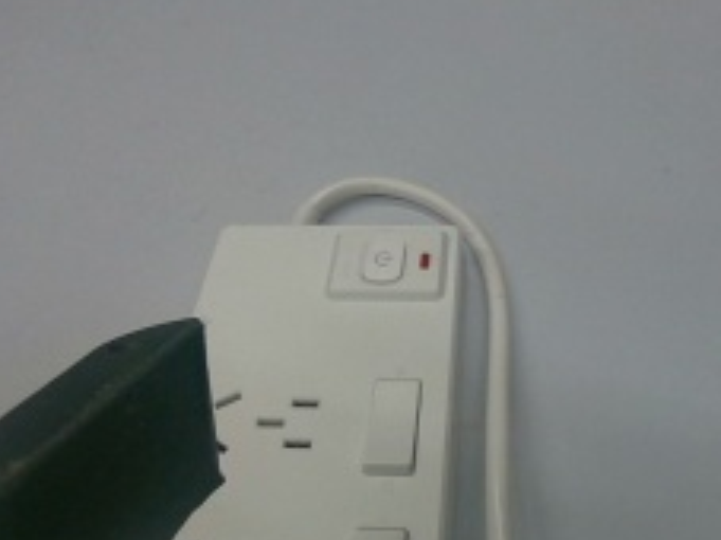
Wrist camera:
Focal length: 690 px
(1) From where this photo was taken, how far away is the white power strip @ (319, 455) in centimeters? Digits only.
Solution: 19.6
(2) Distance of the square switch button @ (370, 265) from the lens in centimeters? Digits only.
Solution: 23.1
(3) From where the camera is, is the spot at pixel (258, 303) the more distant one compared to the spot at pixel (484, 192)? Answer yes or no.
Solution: No
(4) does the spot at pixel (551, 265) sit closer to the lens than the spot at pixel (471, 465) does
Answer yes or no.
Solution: No
